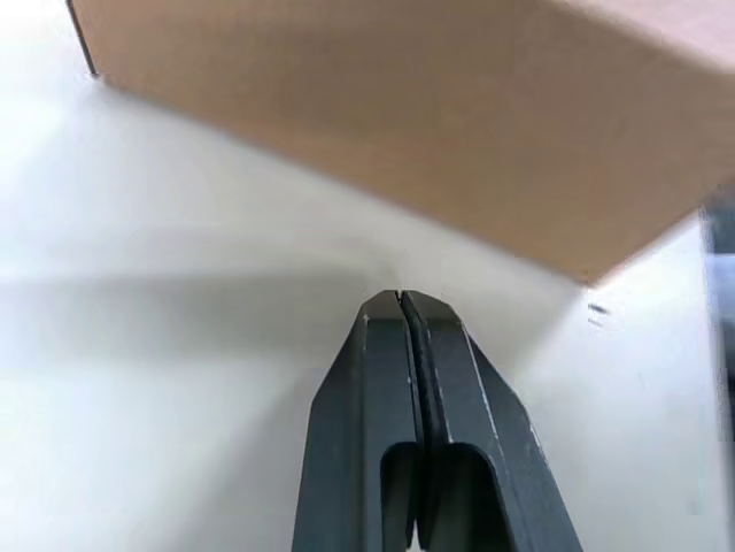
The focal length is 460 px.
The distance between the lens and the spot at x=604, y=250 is 104 millimetres.
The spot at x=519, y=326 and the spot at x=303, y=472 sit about 68 millimetres from each other.
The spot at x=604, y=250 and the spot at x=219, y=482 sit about 95 millimetres from each other.
